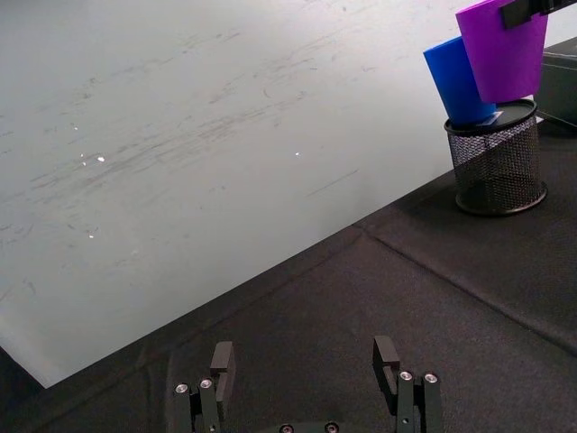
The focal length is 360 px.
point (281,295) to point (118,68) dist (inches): 18
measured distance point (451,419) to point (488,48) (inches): 11
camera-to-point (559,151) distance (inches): 17
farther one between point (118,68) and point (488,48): point (118,68)
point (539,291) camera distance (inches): 11
